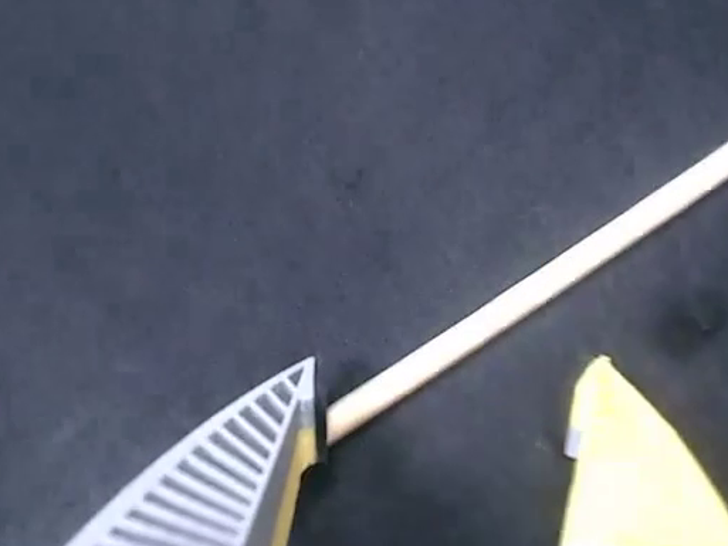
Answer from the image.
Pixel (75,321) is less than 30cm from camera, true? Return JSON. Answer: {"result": true}
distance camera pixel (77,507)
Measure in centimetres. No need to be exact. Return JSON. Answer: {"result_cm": 15}
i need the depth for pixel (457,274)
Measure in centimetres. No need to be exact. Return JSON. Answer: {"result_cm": 15}
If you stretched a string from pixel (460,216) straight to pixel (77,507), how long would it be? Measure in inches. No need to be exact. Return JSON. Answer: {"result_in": 4}
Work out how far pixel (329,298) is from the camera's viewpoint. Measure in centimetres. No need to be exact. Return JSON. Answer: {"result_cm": 15}
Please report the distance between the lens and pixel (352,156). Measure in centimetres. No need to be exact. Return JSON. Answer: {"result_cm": 15}
